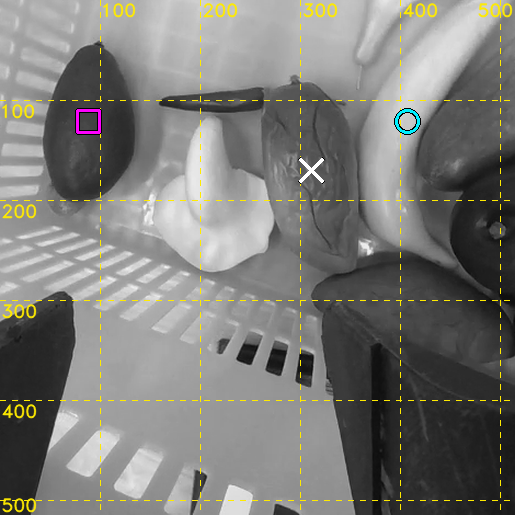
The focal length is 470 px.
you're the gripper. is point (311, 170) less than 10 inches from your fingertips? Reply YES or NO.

YES

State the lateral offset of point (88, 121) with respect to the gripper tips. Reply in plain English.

Around 2.6 inches left.

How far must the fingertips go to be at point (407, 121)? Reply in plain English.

approx 6.3 inches

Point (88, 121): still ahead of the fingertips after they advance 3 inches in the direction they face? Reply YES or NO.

YES

